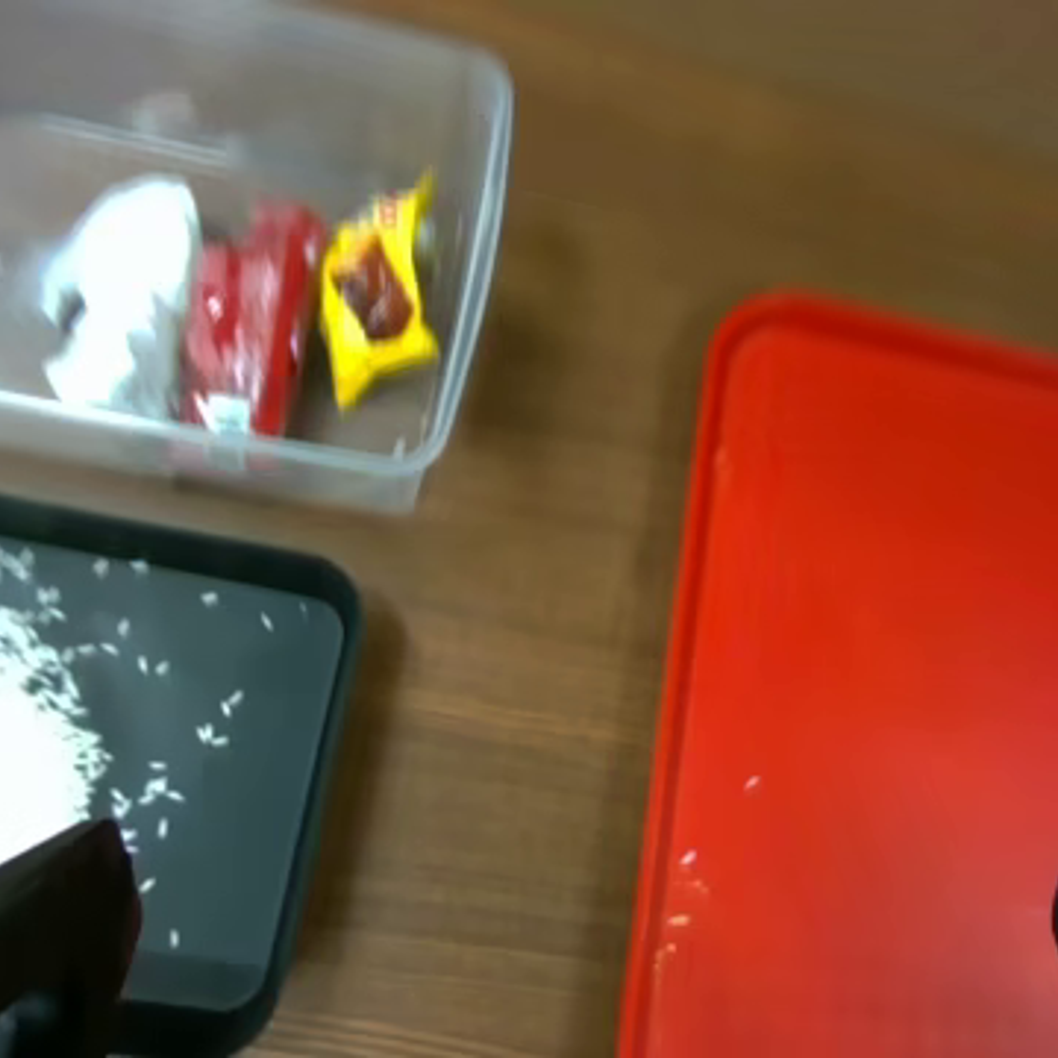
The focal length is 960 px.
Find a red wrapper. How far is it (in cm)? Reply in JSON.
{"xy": [254, 289], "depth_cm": 39.2}
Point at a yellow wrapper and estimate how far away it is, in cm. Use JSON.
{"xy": [377, 333], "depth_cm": 41.4}
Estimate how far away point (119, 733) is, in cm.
37.9
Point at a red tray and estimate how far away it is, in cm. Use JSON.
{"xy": [959, 689], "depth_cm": 45.9}
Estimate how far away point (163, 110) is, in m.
0.430
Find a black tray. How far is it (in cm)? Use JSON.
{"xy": [201, 994], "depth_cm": 36.2}
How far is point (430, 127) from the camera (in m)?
0.416
